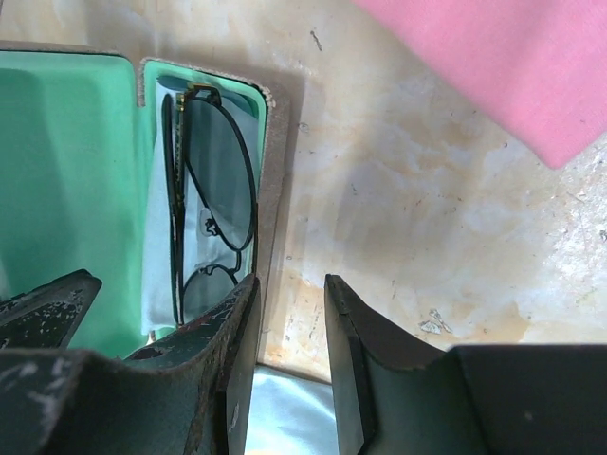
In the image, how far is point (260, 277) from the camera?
0.172 meters

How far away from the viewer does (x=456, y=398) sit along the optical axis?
1.43 inches

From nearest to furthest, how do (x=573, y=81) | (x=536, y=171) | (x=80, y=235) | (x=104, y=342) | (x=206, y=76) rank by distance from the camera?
(x=573, y=81), (x=536, y=171), (x=206, y=76), (x=80, y=235), (x=104, y=342)

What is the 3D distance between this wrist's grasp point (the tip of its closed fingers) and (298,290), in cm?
2.9

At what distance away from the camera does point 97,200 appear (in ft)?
0.558

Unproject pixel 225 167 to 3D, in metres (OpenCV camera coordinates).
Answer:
(-0.031, -0.025, 0.146)

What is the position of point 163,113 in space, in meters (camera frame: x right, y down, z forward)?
(-0.053, -0.045, 0.140)

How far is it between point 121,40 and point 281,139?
9.7 centimetres

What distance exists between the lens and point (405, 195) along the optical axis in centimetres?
13.7

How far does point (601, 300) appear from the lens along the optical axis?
12.1cm

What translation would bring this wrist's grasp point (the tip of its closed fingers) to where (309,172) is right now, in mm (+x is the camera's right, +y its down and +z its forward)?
(6, -44, 2)

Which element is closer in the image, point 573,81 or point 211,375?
point 211,375

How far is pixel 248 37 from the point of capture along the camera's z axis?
14.2cm

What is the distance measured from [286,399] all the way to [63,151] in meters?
0.163

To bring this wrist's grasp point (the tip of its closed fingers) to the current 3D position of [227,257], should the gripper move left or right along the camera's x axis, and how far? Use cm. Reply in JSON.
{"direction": "left", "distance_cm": 3.1}

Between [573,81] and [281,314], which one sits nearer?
[573,81]

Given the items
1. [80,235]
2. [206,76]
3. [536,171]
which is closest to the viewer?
[536,171]

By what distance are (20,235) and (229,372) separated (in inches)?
4.55

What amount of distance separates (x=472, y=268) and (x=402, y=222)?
30mm

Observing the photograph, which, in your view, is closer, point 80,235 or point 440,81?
point 440,81

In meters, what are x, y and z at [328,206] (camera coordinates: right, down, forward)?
(0.010, -0.010, 0.153)

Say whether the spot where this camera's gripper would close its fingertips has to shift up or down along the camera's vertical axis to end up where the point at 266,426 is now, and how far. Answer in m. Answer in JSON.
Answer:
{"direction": "down", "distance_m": 0.093}

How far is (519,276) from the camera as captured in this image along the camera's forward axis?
0.426 ft

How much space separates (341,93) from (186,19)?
74 mm

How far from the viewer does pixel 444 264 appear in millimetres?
141

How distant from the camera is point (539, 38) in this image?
0.289 ft

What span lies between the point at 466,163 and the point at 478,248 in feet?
0.103
